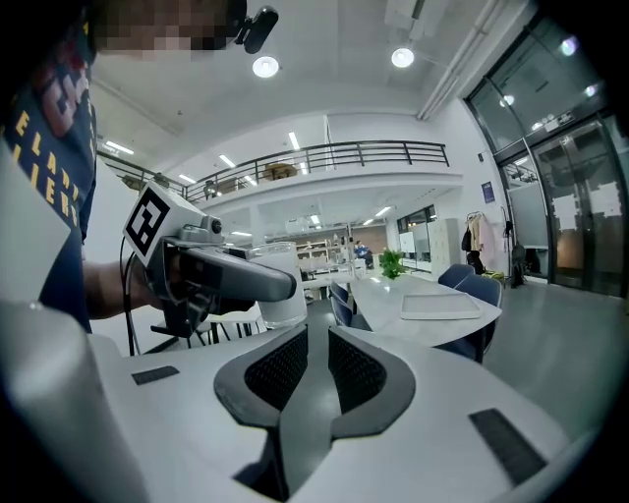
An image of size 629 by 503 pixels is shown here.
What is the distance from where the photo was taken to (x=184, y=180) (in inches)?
206.01

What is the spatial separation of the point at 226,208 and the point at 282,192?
4.852ft

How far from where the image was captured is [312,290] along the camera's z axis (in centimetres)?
356.6

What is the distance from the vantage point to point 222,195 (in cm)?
314.0

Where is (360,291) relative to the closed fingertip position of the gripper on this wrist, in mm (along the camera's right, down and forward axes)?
(371, 261, 1061)

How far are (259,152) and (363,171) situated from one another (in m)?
4.713

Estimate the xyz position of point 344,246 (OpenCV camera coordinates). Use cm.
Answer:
(62.8, -15.0, 319.9)

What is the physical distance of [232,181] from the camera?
348.3cm

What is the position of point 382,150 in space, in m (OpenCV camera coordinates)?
(1.695, -2.587, 3.133)

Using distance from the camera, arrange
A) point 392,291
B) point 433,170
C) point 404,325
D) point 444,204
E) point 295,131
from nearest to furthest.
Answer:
1. point 404,325
2. point 392,291
3. point 433,170
4. point 444,204
5. point 295,131

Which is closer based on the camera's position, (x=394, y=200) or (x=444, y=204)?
(x=444, y=204)

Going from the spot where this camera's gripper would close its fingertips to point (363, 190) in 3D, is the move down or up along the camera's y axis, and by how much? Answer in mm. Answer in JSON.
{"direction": "up", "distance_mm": 1500}

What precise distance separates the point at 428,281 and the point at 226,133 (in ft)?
18.484

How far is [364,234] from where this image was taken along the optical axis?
23.222ft

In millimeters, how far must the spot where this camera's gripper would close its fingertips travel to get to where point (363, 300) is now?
959

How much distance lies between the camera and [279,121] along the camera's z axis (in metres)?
3.279

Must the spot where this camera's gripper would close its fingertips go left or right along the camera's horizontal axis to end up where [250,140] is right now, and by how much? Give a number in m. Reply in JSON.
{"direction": "left", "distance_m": 2.453}

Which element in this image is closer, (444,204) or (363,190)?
(363,190)

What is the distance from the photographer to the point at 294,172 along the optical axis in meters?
3.502

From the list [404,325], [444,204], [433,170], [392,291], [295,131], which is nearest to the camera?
[404,325]

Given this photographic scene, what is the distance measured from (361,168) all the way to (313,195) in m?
1.209

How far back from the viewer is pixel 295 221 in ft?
10.255

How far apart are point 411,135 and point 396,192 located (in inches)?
68.72

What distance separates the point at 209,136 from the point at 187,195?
194.7cm

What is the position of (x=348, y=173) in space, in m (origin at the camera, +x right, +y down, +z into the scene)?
(0.698, -1.702, 2.911)

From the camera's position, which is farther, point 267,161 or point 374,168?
point 267,161

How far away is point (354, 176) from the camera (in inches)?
115.77
